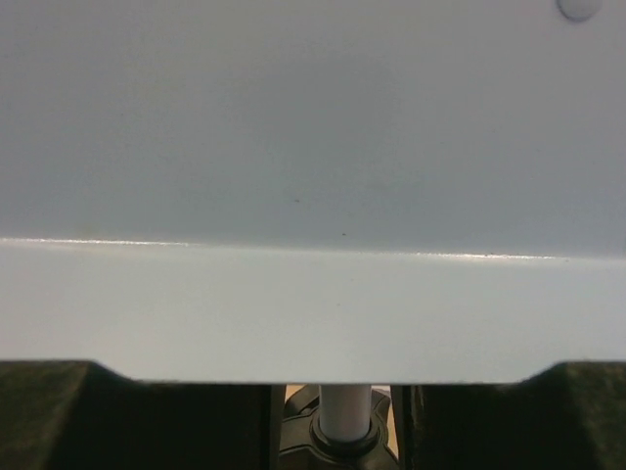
> So how far away from us is the surface at column 62, row 403 in this picture, in m?
From the viewpoint of this photo, the surface at column 62, row 403 is 0.03 m away.
> distance from camera to the surface at column 180, row 435, in m?
The surface at column 180, row 435 lies at roughly 0.05 m from the camera.
> Next, the distance between the surface at column 478, row 416 and the surface at column 62, row 403. Give it in m.
The real-world distance between the surface at column 478, row 416 and the surface at column 62, row 403 is approximately 0.04 m.
> Between the surface at column 444, row 443 and the surface at column 538, row 443, which is further from where the shot was taken?
Of the surface at column 538, row 443 and the surface at column 444, row 443, the camera is farther from the surface at column 444, row 443.
> Is the surface at column 478, row 416 more distant from the camera than 0.09 m?
No.
